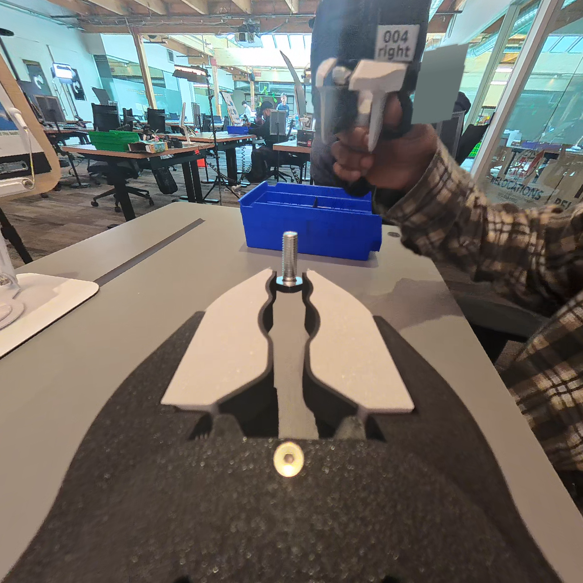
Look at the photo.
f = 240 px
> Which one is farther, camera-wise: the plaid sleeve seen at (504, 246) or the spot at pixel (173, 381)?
I'd go with the plaid sleeve seen at (504, 246).
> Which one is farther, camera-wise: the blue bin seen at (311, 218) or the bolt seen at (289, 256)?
I'd go with the blue bin.
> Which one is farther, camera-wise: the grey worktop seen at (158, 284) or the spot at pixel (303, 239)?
I'd go with the spot at pixel (303, 239).
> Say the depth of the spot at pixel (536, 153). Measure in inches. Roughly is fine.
Approximately 108 in.
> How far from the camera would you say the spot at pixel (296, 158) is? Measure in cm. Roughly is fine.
Its depth is about 182 cm.
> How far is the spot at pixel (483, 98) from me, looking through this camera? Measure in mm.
Looks like 3698 mm.
